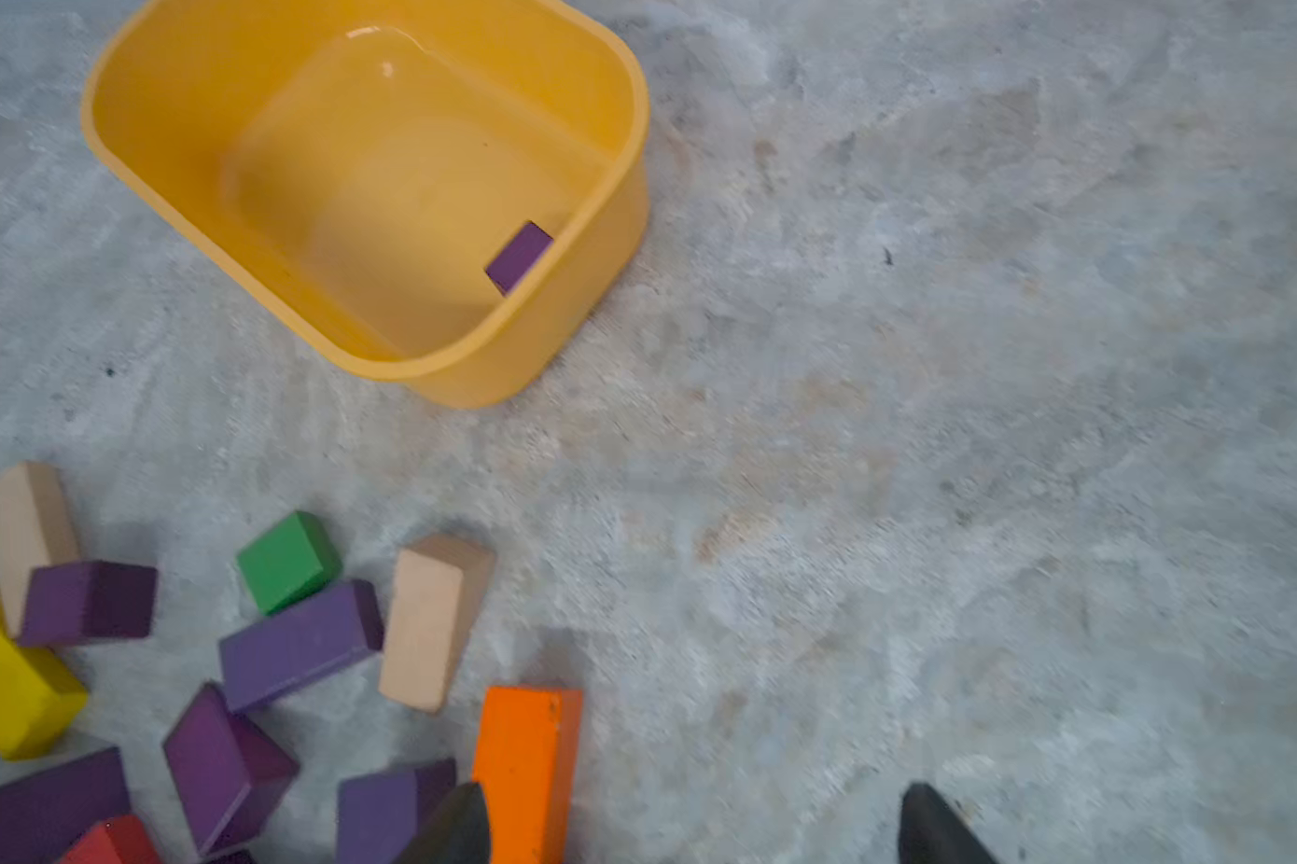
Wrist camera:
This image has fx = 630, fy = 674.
Q1. With pixel columns counted from the left edge, is the centre column minus the small purple brick at (x=322, y=635)'s column negative or positive?
A1. positive

Q2. Would a line sliding down from the top of the photo reach the small purple brick at (x=322, y=635) before the purple bar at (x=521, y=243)?
A2. no

Q3. Would pulling the purple bar toward the small purple brick at (x=322, y=635) mean dragging it to the right in the image?
A3. no

